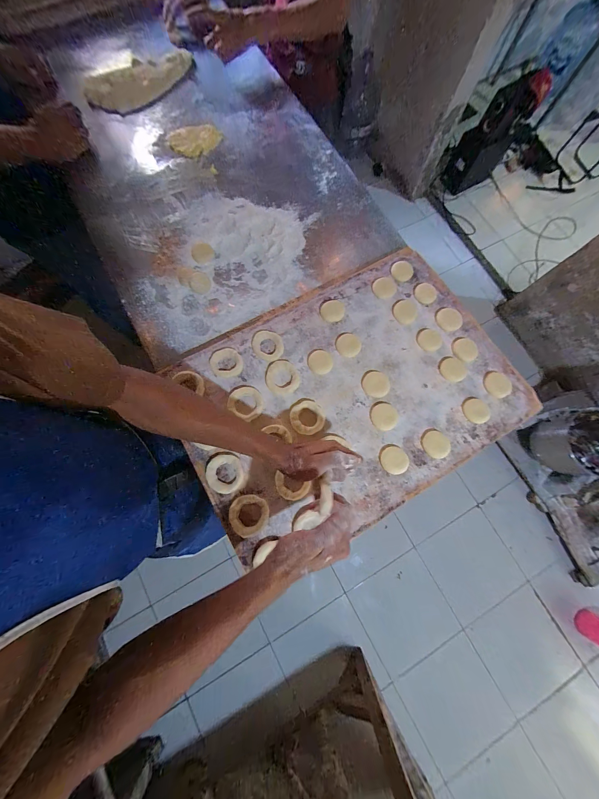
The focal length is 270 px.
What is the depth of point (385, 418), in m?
0.478
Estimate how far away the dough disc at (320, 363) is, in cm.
50.7
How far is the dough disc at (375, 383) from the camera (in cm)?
49.5
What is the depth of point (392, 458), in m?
0.462
